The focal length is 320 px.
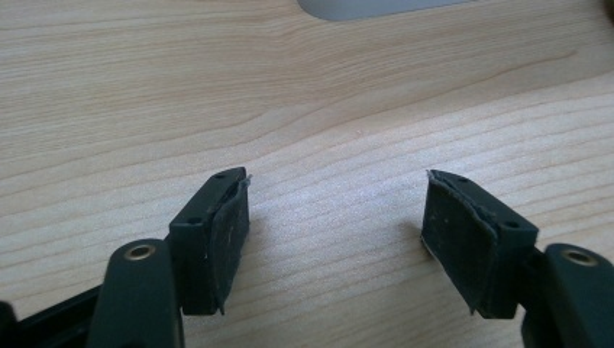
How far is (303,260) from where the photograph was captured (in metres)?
0.103

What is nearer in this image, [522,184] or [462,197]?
[462,197]

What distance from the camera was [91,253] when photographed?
0.104 meters

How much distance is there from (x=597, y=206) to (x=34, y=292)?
193 mm

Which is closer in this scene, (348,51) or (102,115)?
(102,115)

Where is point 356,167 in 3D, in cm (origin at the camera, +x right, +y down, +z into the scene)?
(1.9, -0.3, 12.1)

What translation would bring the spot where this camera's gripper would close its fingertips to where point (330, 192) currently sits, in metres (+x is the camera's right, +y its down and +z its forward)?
(-0.001, -0.001, 0.002)

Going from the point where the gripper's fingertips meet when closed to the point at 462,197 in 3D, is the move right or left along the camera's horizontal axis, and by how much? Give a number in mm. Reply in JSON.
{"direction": "right", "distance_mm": 28}

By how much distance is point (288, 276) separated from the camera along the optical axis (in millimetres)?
101

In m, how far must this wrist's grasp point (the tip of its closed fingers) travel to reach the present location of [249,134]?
0.043

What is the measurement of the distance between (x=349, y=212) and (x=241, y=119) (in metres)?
0.060

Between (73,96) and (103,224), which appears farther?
(73,96)

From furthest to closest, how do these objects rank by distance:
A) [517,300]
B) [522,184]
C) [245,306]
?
[522,184] > [245,306] > [517,300]

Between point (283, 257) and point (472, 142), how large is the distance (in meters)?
0.088

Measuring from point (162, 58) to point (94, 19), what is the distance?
53 millimetres

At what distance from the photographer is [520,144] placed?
4.98 inches

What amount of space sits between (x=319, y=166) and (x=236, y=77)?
0.060 m

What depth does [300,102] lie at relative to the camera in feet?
0.451

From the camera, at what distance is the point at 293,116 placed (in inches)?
5.25

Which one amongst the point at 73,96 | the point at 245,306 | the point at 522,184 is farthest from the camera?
the point at 73,96

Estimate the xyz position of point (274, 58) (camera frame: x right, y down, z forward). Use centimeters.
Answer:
(-1.6, -5.5, 15.1)

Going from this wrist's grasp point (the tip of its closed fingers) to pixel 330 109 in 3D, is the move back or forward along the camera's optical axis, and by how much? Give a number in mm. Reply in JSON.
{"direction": "forward", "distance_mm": 22}

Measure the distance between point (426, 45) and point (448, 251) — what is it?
115 millimetres

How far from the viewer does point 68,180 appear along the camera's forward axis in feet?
0.386

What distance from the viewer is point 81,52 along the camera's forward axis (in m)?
0.153

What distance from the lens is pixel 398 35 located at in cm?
16.0

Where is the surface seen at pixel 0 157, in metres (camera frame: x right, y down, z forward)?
(-0.120, -0.007, 0.123)
